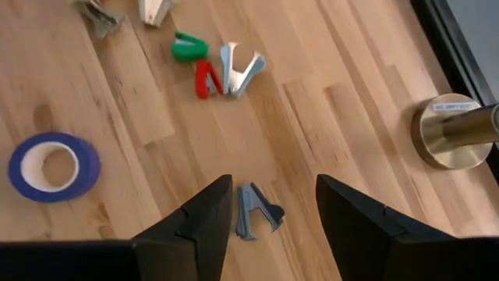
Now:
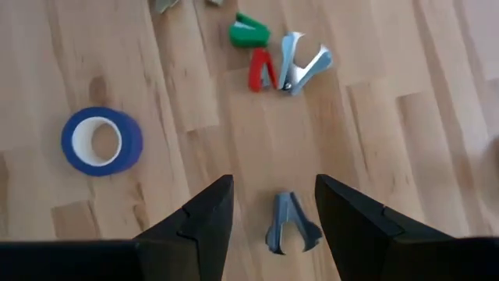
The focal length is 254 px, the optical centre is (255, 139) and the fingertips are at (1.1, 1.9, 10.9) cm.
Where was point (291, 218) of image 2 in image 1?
[255, 205]
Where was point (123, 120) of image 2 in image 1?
[76, 142]
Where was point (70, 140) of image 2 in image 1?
[19, 170]
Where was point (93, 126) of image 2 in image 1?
[44, 152]
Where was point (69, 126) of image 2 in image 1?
[16, 156]
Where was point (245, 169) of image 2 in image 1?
[205, 170]
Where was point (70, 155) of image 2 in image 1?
[21, 185]
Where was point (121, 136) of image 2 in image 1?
[77, 158]
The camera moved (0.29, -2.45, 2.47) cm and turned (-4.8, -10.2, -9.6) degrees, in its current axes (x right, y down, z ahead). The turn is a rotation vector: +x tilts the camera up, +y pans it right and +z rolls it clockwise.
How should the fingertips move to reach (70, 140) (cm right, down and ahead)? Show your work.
Match in image 1: (19, 170)
Lens distortion: small
With the camera's turn undone = (19, 170) rotated by (4.8, 10.2, 9.6) degrees = (92, 115)
Shift in y = 115 - 140 = -25 px
Pixels from centre = 115 - 139 = -24 px
Depth = (focal length * move down - pixels from centre * move ahead) / shift = (254 * (-2.45) - (-24) * 2.47) / (-25) = (-622.3 - (-59.28)) / (-25) = -563.02 / (-25) = 22.5 cm
Right of the camera ~ -16.6 cm
Down from the camera ~ 0.1 cm
Offset = (right, down, depth) - fingertips = (-16.6, 0.1, 22.5) - (1.1, 1.9, 10.9) = (-17.7, -1.8, 11.6) cm
Between the fingers? no
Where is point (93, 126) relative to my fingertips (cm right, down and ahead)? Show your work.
Match in image 1: (44, 152)
Lens distortion: small
With the camera's turn undone = (44, 152) rotated by (4.8, 10.2, 9.6) degrees = (113, 103)
Shift in y = 103 - 126 = -23 px
Pixels from centre = 103 - 139 = -36 px
Depth = (focal length * move down - pixels from centre * move ahead) / shift = (254 * (-2.45) - (-36) * 2.47) / (-23) = (-622.3 - (-88.92)) / (-23) = -533.38 / (-23) = 23.2 cm
Right of the camera ~ -15.0 cm
Down from the camera ~ -1.3 cm
Offset = (right, down, depth) - fingertips = (-15.0, -1.3, 23.2) - (1.1, 1.9, 10.9) = (-16.1, -3.2, 12.3) cm
Between the fingers? no
